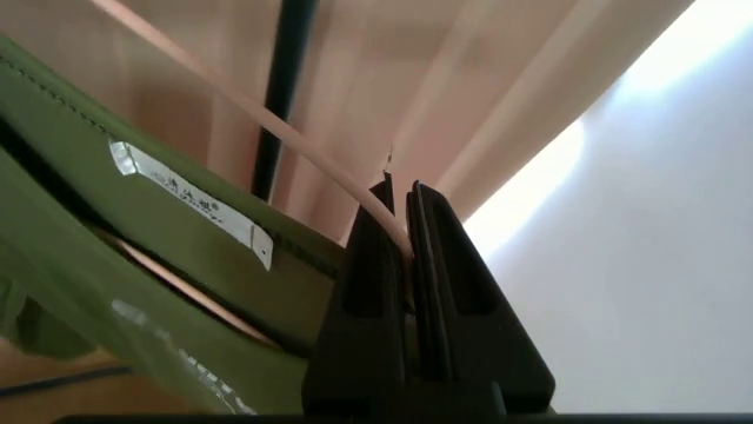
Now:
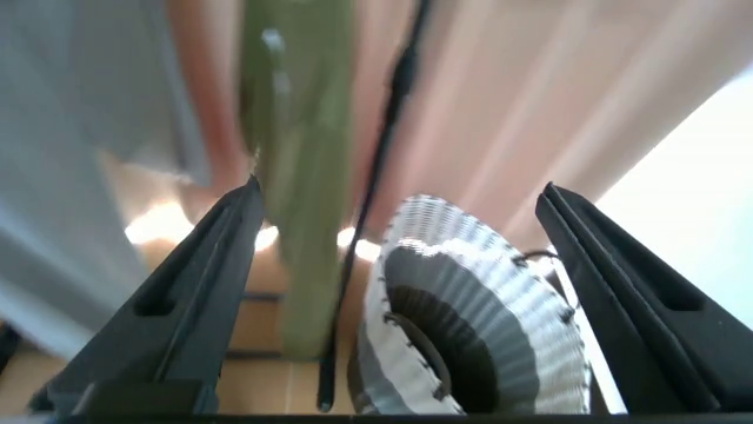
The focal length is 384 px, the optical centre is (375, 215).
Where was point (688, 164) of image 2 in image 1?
[540, 197]
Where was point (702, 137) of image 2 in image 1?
[550, 174]
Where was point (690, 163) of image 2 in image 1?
[541, 196]
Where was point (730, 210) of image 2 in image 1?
[572, 241]
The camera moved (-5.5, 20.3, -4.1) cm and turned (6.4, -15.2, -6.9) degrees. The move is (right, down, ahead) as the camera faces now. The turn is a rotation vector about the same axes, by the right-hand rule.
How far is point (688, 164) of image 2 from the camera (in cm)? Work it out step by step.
In image 1: (540, 197)
Lens distortion: small
Without the rotation = (540, 197) rotated by (-6.4, 15.2, 6.9) degrees = (679, 271)
Shift in y = 271 - 164 = 107 px
Pixels from centre = 271 - 215 = 56 px
Depth = (focal length * move down - pixels from centre * move ahead) / shift = (384 * 20.3 - 56 * (-4.1)) / 107 = (7795.2 - (-229.6)) / 107 = 8024.8 / 107 = 75.0 cm
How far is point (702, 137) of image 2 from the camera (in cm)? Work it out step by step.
In image 1: (550, 174)
Lens distortion: small
Without the rotation = (550, 174) rotated by (-6.4, 15.2, 6.9) degrees = (695, 246)
Shift in y = 246 - 137 = 109 px
Pixels from centre = 246 - 215 = 31 px
Depth = (focal length * move down - pixels from centre * move ahead) / shift = (384 * 20.3 - 31 * (-4.1)) / 109 = (7795.2 - (-127.1)) / 109 = 7922.3 / 109 = 72.7 cm
